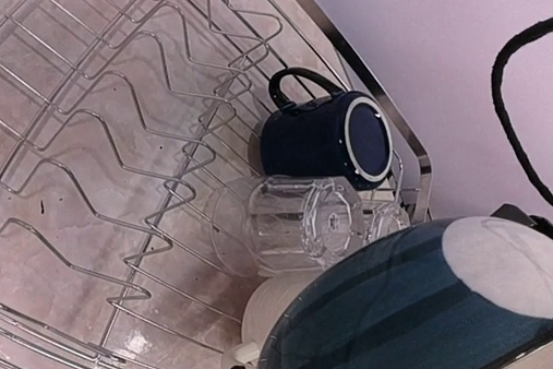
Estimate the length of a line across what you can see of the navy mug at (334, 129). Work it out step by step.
True span ≈ 11.0 cm
Endpoints: (267, 119), (391, 139)
Span in pixels = √((391 − 267)² + (139 − 119)²) = 126 px
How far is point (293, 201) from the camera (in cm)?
25.7
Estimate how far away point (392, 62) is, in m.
0.516
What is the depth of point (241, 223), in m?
0.346
